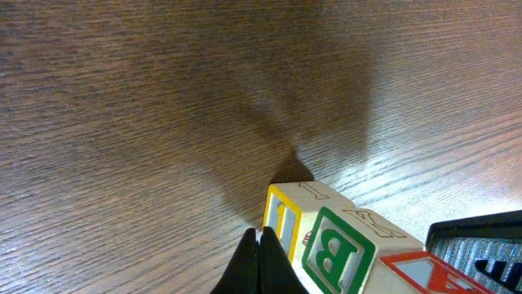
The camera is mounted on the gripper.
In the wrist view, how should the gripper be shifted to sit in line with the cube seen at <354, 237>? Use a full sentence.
Lining up the fingers on the cube seen at <354, 237> means moving them 3.4 cm right and 0.2 cm up.
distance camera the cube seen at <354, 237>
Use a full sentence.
The z-distance from the camera to the cube seen at <354, 237> is 9.5 cm.
